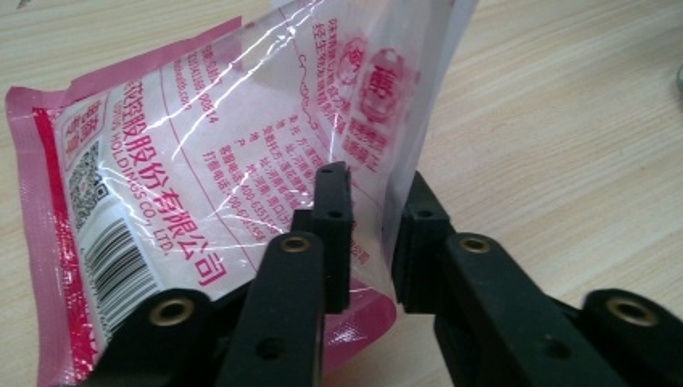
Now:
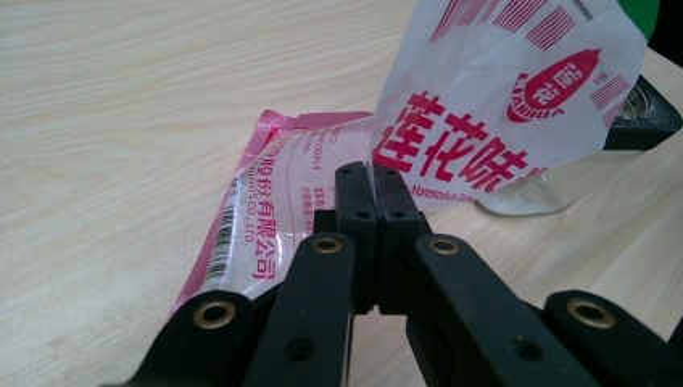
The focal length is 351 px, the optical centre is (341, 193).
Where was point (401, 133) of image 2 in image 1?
moved
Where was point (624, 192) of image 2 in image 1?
out of view
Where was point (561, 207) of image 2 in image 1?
out of view
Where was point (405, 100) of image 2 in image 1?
moved
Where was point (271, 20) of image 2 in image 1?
out of view
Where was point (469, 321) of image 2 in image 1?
on the gripper
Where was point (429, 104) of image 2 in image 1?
moved
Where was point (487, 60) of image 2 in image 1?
out of view
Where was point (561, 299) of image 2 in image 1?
on the gripper
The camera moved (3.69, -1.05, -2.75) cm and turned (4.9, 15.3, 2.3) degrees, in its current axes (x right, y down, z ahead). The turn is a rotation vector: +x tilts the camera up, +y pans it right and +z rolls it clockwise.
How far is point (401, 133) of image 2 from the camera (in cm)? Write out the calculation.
Same point in image 1: it moved, so can't triangulate
Depth by eye ≈ 11.0 cm
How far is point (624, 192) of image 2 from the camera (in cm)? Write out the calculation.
Same point in image 1: out of view, so can't triangulate
Depth by eye ≈ 26.2 cm
